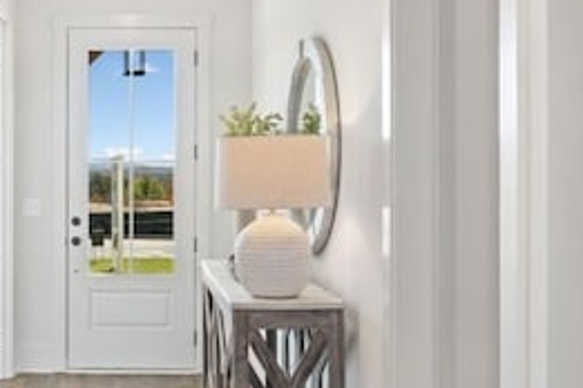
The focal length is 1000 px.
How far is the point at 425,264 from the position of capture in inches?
115

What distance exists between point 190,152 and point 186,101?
33cm

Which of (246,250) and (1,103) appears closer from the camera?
(246,250)

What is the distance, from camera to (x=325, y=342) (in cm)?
344

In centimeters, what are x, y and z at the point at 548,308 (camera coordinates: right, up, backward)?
(46, -21, -191)

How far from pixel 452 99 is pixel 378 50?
0.29 m

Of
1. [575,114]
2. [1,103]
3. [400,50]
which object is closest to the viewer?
[575,114]

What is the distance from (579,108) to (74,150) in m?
4.64

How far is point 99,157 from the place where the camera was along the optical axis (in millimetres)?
6175

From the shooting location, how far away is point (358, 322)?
338 centimetres

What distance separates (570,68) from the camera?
1901 millimetres

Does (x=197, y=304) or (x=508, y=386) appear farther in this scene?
(x=197, y=304)

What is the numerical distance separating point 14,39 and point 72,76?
432 mm

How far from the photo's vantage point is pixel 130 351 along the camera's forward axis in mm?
6236

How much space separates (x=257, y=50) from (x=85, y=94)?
112cm

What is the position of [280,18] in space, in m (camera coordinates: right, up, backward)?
(-0.06, 0.89, -5.10)

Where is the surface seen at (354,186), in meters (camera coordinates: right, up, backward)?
(0.20, 0.03, -3.45)

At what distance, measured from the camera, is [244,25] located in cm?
636

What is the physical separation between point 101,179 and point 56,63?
0.78 metres

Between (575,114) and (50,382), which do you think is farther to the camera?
(50,382)

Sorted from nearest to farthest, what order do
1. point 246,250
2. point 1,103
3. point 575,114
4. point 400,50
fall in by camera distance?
point 575,114
point 400,50
point 246,250
point 1,103

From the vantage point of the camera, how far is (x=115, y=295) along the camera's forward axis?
6.22 meters

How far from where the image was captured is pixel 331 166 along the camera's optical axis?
3.73 metres
